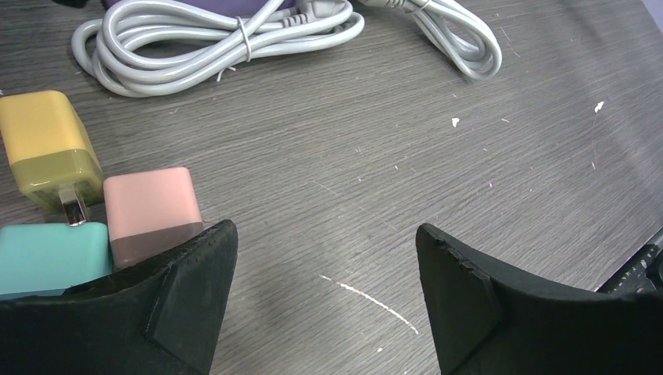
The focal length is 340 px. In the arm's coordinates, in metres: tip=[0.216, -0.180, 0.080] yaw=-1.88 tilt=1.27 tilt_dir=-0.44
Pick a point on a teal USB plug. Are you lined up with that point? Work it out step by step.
Teal USB plug: pixel (54, 254)
Spot straight below the gripper: (286, 255)
Error right in the picture ≈ -0.109 m
Error up in the picture ≈ -0.012 m
Picture right, in the arm's axes = (cos(yaw), sin(yaw)) = (cos(-1.88), sin(-1.88)) = (-0.304, -0.953)
Picture up, in the arm's axes = (-sin(yaw), cos(yaw)) = (0.953, -0.304)
Move = error right × picture right + error up × picture up = -0.109 × (-0.304, -0.953) + (-0.012) × (0.953, -0.304) = (0.022, 0.108) m
Goal = tip + move = (0.216, -0.180) + (0.022, 0.108) = (0.238, -0.072) m
Length of the move = √(0.022² + 0.108²) = 0.110 m
Lined up (within 0.02 m)? 0.110 ≥ 0.02, so no
